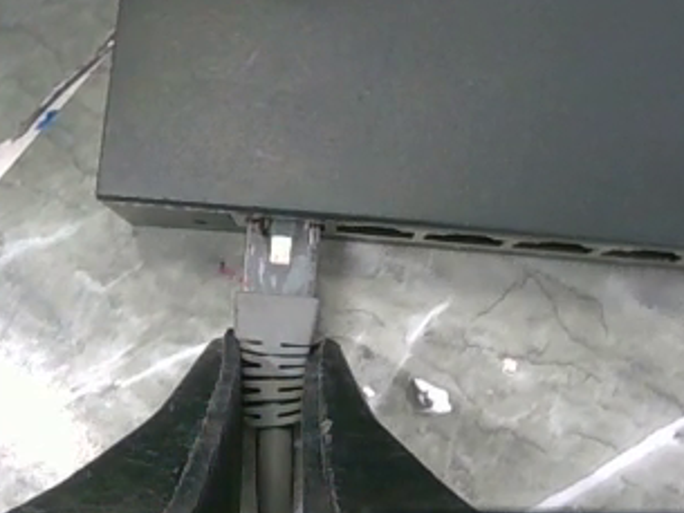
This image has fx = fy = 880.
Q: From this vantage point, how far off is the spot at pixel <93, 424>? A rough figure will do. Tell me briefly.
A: It's 15 cm away.
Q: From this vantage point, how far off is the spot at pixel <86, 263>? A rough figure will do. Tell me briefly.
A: It's 15 cm away.
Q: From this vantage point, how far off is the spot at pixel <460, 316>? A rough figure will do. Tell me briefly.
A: It's 16 cm away.
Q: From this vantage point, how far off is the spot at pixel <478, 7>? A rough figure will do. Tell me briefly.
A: It's 14 cm away.
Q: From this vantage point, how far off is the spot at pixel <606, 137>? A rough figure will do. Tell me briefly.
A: It's 14 cm away.
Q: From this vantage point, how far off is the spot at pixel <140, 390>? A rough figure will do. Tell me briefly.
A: It's 15 cm away.
